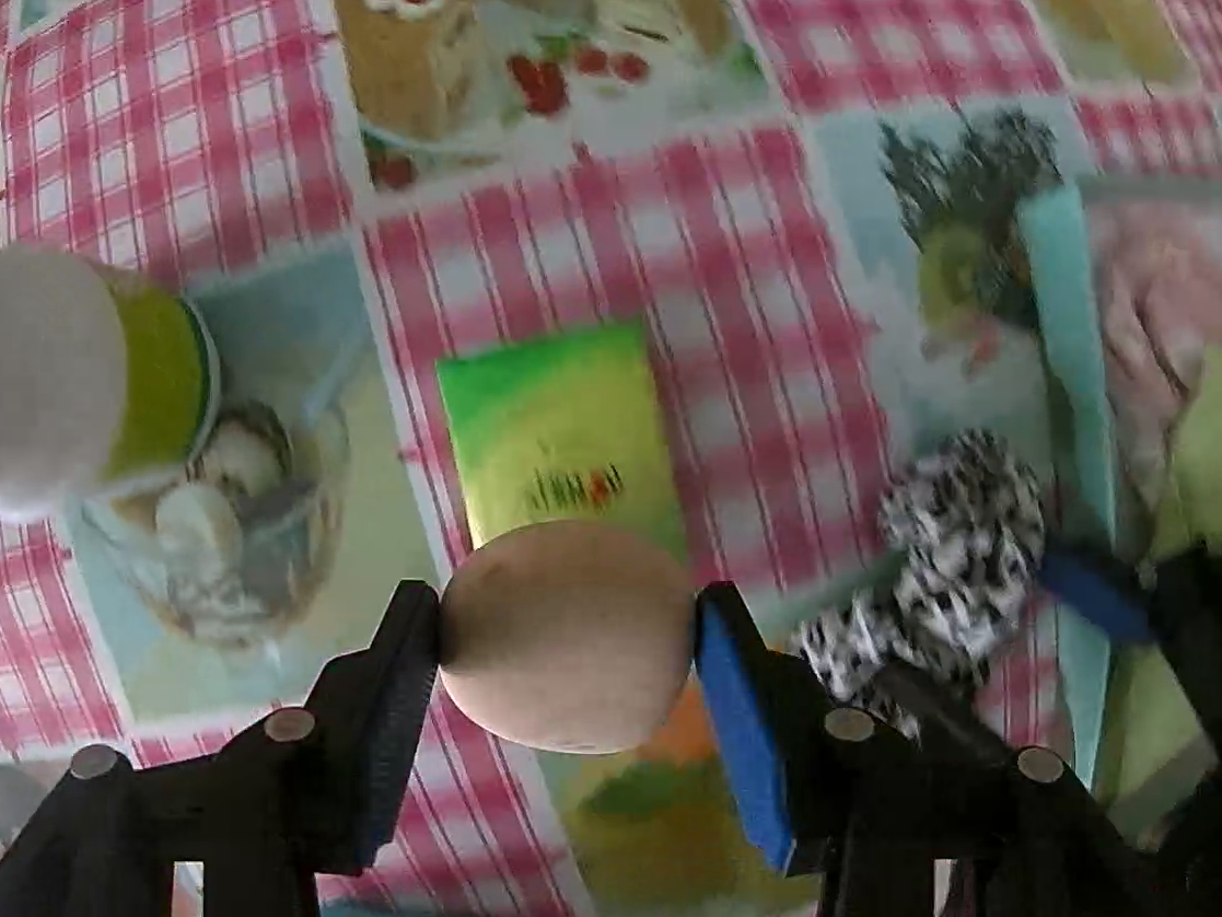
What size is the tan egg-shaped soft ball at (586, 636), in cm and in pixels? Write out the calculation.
True size ≈ 4.4 cm
Edge pixels: (440, 629), (691, 642)
Apparent size = √((691 − 440)² + (642 − 629)²) = 251 px
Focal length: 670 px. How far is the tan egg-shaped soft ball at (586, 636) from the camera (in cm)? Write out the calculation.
Depth = focal length × true size / apparent size = 670 × 4.4 / 251 = 11.7 cm
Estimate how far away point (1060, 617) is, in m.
0.151
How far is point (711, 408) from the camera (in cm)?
15.0
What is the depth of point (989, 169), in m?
0.153
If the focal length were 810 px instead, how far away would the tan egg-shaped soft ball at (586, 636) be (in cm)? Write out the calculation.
Depth = focal length × true size / apparent size = 810 × 4.4 / 251 = 14.2 cm
